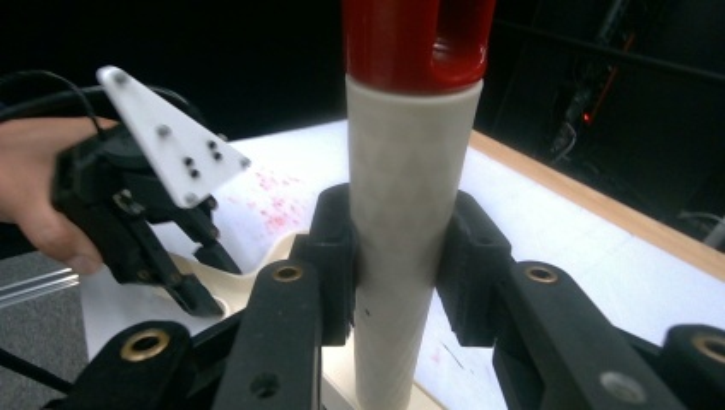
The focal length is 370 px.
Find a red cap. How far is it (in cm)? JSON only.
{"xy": [416, 40], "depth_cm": 5.5}
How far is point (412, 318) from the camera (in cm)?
9.9
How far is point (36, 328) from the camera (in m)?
1.105
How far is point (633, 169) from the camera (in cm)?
160.0
